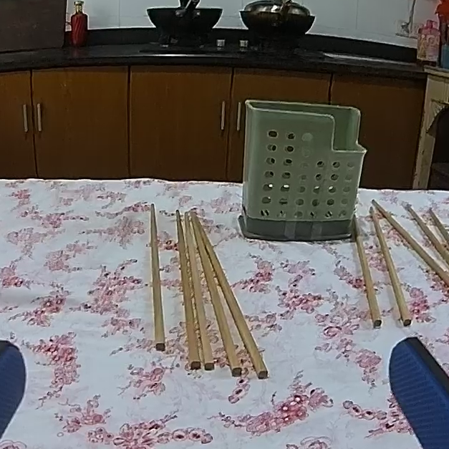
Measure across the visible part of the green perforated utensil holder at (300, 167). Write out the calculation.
Physical span ≈ 13.2 cm
Opposite edges: (243, 169), (361, 175)
Apparent span = √((361 - 243)² + (175 - 169)²) = 118 px
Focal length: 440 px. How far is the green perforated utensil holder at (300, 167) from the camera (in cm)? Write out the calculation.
Depth = focal length × physical span / apparent span = 440 × 13.2 / 118 = 49.2 cm
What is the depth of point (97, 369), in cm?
29.0
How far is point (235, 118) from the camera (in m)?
1.62
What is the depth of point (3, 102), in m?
1.54
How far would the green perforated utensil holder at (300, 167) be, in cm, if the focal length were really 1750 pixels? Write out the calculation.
Depth = focal length × physical span / apparent span = 1750 × 13.2 / 118 = 195.8 cm
